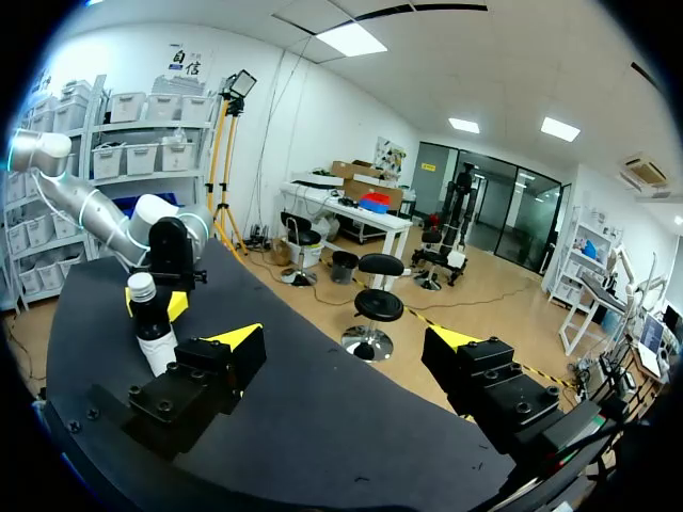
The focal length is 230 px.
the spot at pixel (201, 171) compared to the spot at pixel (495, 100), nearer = spot at pixel (201, 171)
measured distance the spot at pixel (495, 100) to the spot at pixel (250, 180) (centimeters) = 315
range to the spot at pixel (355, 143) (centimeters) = 318
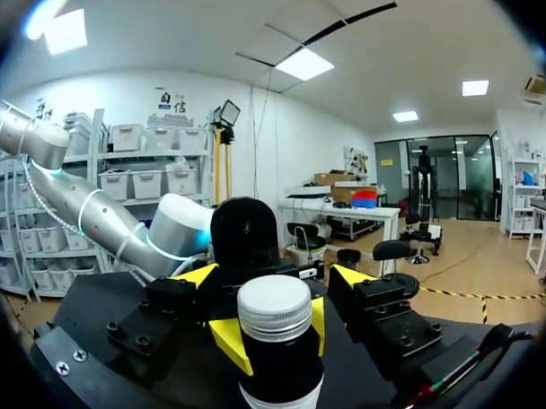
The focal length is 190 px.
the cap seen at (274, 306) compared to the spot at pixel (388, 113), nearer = cap seen at (274, 306)
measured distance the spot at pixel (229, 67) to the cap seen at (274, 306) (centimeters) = 255
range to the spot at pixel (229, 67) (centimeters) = 185
